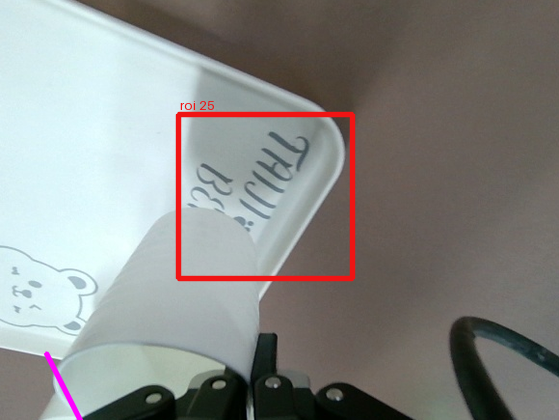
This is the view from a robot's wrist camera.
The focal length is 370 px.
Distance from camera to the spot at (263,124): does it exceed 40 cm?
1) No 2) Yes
1)
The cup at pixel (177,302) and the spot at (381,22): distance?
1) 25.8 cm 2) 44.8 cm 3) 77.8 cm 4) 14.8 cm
4)
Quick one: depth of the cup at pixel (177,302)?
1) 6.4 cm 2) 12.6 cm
2)
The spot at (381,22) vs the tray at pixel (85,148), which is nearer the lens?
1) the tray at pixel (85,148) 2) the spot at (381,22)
2)
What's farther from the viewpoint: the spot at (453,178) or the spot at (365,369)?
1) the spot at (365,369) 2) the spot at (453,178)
1)
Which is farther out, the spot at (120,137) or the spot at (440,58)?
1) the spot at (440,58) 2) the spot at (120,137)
2)
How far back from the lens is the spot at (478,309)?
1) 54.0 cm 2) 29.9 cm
2)
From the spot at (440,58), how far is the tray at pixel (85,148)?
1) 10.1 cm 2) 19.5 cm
2)
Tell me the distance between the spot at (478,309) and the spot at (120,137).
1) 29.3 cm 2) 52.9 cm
1)
